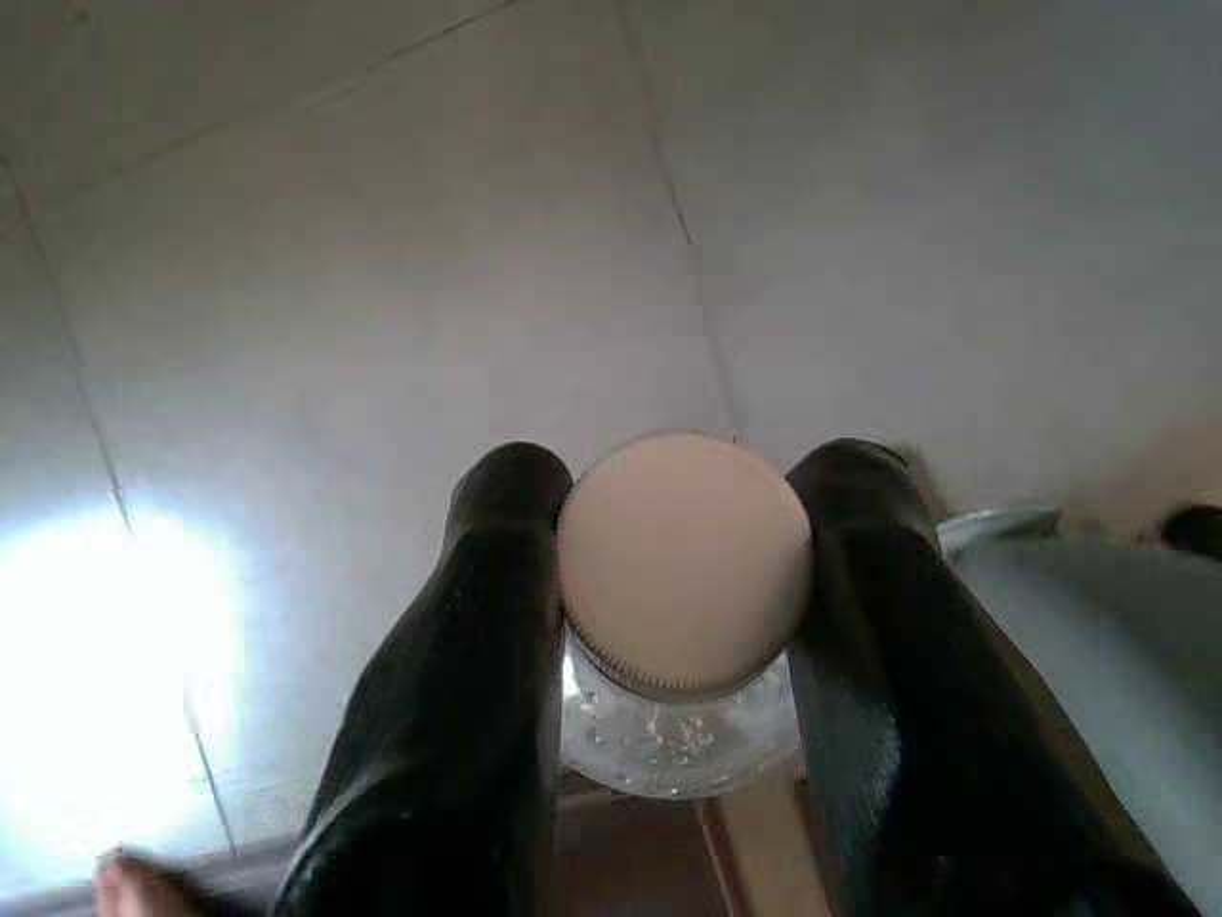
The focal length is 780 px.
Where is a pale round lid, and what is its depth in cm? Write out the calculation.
Position in the image: (684, 533)
Edges: (684, 434), (684, 696)
Span in pixels = 696 - 434 = 262 px
True span ≈ 2.8 cm
Distance = focal length · true span / span in pixels = 780 · 2.8 / 262 = 8.3 cm
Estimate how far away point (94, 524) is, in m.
0.754
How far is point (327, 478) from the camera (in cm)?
70.7
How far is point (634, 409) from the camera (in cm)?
65.3
